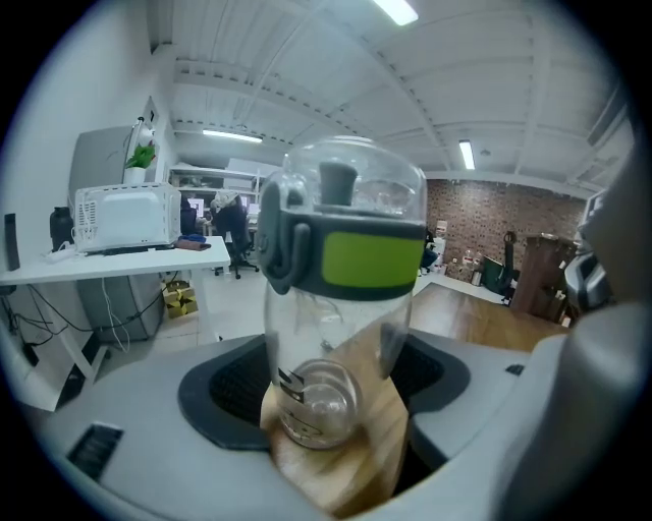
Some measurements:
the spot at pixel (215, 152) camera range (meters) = 2.84
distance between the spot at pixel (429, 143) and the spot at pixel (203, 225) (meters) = 4.67
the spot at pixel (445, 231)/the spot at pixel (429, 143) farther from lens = spot at pixel (445, 231)
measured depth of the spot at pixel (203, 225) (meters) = 2.13
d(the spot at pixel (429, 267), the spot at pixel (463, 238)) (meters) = 1.18
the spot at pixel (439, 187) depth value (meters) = 3.37
